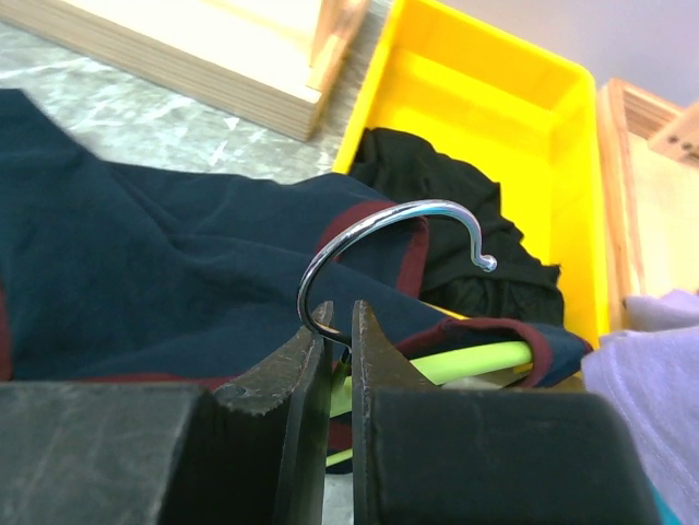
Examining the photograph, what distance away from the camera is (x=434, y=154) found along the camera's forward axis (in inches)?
15.49

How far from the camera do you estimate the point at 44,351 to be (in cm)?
23.5

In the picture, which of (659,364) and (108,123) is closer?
(659,364)

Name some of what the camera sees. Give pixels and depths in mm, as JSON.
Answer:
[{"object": "black garment", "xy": [448, 259], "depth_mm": 340}]

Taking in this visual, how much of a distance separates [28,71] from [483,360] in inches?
17.27

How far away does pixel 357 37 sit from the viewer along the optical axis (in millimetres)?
502

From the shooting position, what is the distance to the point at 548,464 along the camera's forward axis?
3.0 centimetres

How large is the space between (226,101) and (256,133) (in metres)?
0.039

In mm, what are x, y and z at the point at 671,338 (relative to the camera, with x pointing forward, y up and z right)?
(182, -33, 134)

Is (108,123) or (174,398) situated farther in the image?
(108,123)

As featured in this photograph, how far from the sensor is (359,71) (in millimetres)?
479

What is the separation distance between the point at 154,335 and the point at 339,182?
0.155 metres

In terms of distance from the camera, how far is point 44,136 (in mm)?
278

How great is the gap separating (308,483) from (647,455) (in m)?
0.178

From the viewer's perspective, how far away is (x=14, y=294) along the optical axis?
0.787 ft

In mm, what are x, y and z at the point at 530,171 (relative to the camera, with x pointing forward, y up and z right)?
(476, 99, 192)

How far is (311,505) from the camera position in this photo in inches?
3.21

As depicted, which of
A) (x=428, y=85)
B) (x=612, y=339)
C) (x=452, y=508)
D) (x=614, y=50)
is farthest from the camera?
(x=614, y=50)
